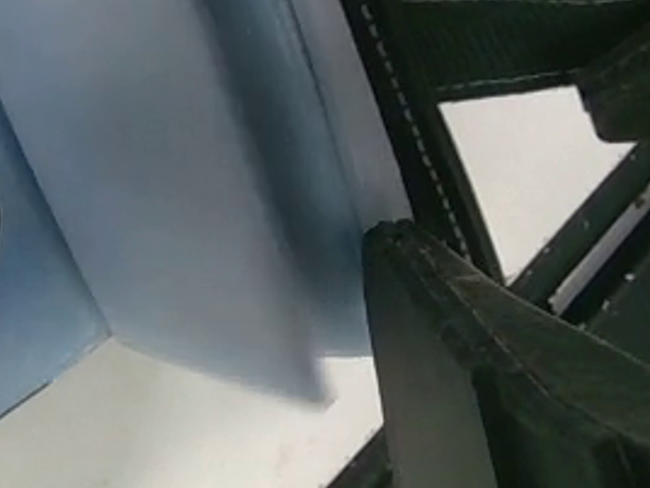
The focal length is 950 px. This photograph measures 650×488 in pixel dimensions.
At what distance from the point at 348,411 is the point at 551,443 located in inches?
6.63

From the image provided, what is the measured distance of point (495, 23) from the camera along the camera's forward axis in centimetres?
12.1

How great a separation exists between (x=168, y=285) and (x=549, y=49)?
75 mm

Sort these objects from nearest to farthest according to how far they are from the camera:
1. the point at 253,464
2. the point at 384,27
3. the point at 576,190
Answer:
the point at 384,27 < the point at 253,464 < the point at 576,190

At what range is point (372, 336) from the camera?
150mm

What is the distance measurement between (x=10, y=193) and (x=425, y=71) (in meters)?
0.08

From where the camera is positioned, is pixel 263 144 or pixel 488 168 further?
pixel 488 168

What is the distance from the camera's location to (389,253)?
0.13m

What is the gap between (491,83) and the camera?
129 millimetres

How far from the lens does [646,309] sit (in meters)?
0.30

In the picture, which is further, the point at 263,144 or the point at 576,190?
the point at 576,190

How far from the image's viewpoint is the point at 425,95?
130 mm

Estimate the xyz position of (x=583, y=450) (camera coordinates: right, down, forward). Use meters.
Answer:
(0.017, 0.013, 0.068)

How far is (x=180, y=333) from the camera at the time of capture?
0.17m

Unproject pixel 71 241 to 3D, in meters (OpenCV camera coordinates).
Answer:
(-0.045, 0.000, 0.168)

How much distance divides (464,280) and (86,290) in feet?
0.28

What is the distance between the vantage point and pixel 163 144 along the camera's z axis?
0.462ft

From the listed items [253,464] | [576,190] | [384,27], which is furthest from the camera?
[576,190]

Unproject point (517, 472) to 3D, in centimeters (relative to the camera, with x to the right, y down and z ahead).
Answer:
(1.5, 1.8, 8.2)

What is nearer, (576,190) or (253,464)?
(253,464)

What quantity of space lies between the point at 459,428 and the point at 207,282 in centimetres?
6.5

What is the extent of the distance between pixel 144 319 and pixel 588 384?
0.336 ft

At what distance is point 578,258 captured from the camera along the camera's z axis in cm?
28.3
